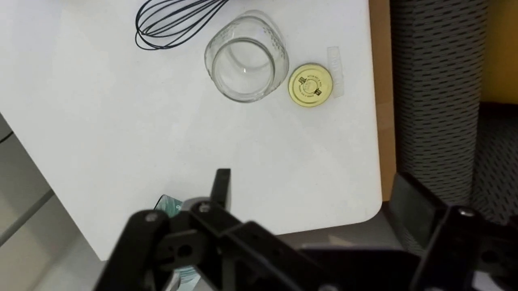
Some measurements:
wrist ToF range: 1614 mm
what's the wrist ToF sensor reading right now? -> The wrist ToF sensor reads 1614 mm.
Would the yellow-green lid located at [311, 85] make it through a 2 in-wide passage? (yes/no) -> no
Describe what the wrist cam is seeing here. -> A white tabletop seen from above, with an empty clear glass jar, a round yellow lid and part of a black wire whisk near the top. Black gripper parts fill the bottom of the frame, and there's dark textured material off to the right of the table.
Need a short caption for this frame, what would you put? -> Glass jar, lid and whisk on white table
